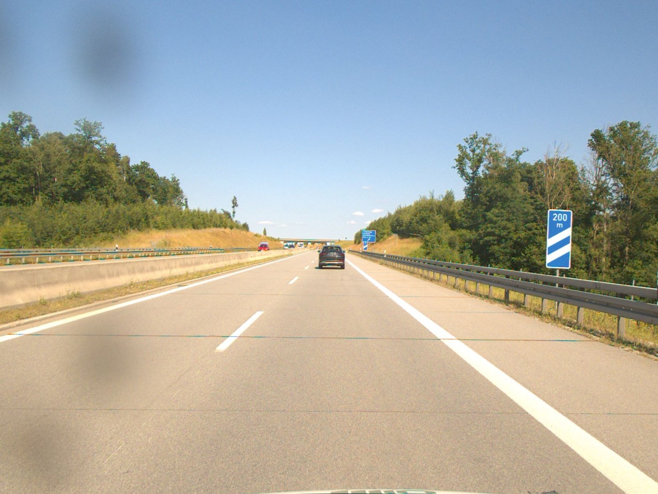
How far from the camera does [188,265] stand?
33118 millimetres

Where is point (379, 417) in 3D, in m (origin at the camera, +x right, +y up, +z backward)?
(0.47, -1.49, -6.09)

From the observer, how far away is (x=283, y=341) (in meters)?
10.8

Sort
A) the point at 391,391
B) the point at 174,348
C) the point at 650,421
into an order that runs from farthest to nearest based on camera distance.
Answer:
the point at 174,348 > the point at 391,391 > the point at 650,421

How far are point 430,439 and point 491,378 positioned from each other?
277cm

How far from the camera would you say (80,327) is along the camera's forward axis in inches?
490

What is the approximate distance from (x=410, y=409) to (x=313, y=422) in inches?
41.5

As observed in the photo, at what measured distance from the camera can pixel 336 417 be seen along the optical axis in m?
6.01

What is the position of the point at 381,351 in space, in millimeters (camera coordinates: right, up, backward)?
(773, -1472, -9772)

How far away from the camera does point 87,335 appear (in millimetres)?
11354

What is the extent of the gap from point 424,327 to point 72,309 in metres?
8.30

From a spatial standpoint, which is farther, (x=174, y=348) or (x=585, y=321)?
(x=585, y=321)

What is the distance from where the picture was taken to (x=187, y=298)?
19123 mm

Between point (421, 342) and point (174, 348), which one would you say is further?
point (421, 342)

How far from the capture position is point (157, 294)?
2068 centimetres

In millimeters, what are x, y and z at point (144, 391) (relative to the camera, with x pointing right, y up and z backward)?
(-1932, -1444, -7046)

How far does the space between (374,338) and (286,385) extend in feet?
13.4

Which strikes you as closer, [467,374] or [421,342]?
[467,374]

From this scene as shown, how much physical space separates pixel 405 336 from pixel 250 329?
2.85 meters

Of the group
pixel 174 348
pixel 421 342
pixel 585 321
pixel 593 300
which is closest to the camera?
pixel 174 348

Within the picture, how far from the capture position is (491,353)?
385 inches

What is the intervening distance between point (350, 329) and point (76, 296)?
29.8 feet

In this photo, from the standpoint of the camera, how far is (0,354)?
932 centimetres
